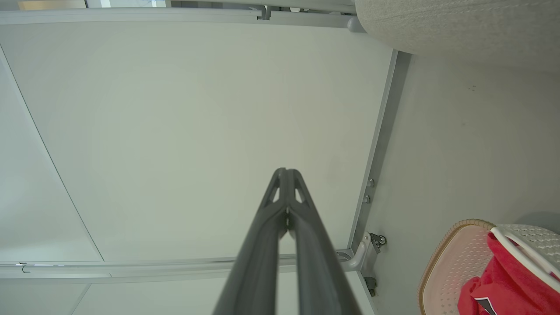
point (x=167, y=232) distance to camera:
0.870 m
farther item, point (x=183, y=224) vs point (x=312, y=27):
point (x=183, y=224)
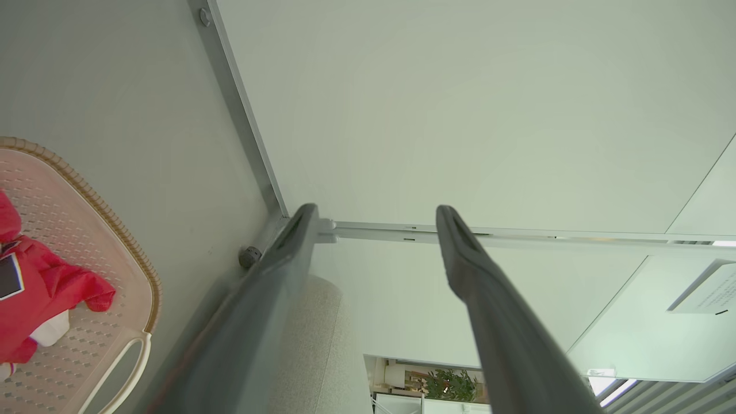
point (x=447, y=330) distance to camera:
1.182 m
farther item, point (x=416, y=228) vs point (x=373, y=110):
point (x=416, y=228)
